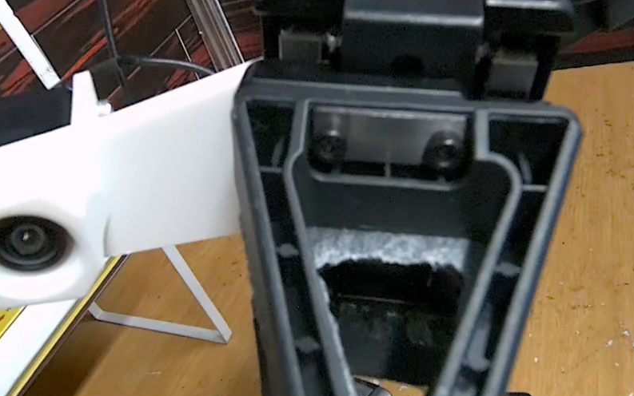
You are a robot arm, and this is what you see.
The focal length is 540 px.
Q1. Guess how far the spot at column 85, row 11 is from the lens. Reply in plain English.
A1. The range from the camera to the spot at column 85, row 11 is 68.7 centimetres.

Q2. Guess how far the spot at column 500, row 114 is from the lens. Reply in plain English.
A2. The range from the camera to the spot at column 500, row 114 is 10.1 centimetres.

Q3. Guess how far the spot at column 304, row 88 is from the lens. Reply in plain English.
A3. The range from the camera to the spot at column 304, row 88 is 10.8 centimetres.

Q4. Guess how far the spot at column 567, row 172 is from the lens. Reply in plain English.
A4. The range from the camera to the spot at column 567, row 172 is 9.7 centimetres.

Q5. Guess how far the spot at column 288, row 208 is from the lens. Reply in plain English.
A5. The range from the camera to the spot at column 288, row 208 is 9.7 centimetres.

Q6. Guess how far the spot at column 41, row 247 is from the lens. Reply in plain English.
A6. The range from the camera to the spot at column 41, row 247 is 12.6 centimetres.

